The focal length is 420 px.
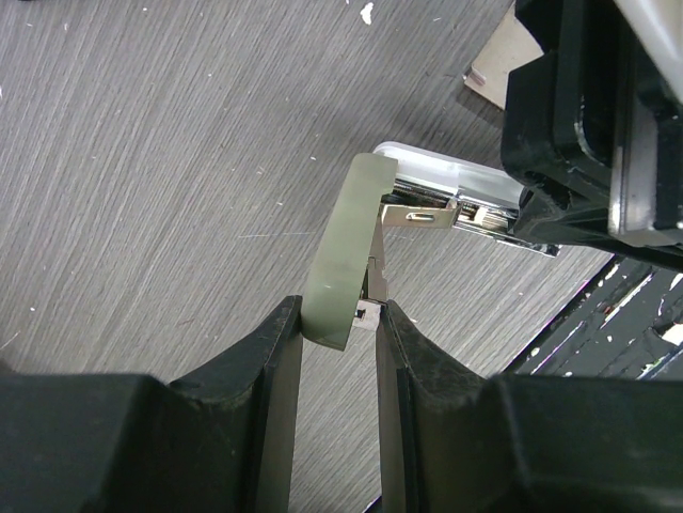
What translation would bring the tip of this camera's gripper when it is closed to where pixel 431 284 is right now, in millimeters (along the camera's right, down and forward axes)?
(57, -1, 107)

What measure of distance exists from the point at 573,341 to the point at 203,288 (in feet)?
0.775

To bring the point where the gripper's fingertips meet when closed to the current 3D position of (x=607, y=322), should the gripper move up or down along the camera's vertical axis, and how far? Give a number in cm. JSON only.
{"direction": "down", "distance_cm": 2.1}

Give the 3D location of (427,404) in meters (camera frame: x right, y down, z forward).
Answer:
(0.011, 0.019, 0.053)

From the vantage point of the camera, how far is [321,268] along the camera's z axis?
12.5cm

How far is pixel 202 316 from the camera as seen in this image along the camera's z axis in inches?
11.27

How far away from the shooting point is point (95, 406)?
0.108 feet

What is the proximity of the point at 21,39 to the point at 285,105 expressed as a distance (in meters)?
0.174

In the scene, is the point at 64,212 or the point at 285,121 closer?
the point at 285,121

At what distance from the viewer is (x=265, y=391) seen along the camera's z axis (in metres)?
0.071

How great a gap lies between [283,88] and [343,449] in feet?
0.791

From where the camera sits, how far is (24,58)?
26.1cm

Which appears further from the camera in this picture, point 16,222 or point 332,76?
point 16,222

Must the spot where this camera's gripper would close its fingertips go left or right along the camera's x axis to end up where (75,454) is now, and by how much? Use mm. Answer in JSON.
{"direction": "left", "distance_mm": 17}

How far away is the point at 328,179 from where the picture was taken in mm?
250

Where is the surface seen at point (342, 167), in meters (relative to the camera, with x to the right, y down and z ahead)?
(0.000, -0.054, 0.247)

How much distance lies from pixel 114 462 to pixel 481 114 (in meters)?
0.238

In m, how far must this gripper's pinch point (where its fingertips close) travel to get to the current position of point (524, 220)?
0.081

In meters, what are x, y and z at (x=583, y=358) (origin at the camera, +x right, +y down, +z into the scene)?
(0.146, 0.061, 0.252)

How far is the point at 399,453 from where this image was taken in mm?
71

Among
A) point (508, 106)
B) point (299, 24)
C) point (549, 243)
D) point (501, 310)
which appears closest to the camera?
point (508, 106)

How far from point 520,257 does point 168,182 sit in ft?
0.727

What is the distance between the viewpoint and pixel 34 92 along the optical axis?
26.6cm

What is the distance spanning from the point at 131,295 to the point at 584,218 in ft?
0.908

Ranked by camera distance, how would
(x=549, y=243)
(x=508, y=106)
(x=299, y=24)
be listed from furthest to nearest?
(x=299, y=24), (x=549, y=243), (x=508, y=106)

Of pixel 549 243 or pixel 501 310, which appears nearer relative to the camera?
pixel 549 243

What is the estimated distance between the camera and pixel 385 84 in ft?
0.764
